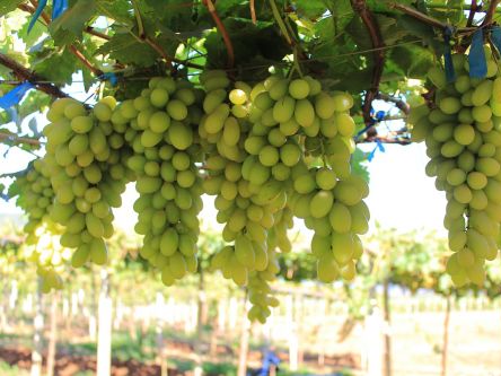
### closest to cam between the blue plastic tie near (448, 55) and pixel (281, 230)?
Should be the blue plastic tie near (448, 55).

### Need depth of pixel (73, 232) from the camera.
Around 1.41m.

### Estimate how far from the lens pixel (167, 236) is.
About 1.35m from the camera.

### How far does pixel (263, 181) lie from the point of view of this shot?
It's about 1.29m away.

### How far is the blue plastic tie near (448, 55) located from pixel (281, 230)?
About 0.45m, straight-line.

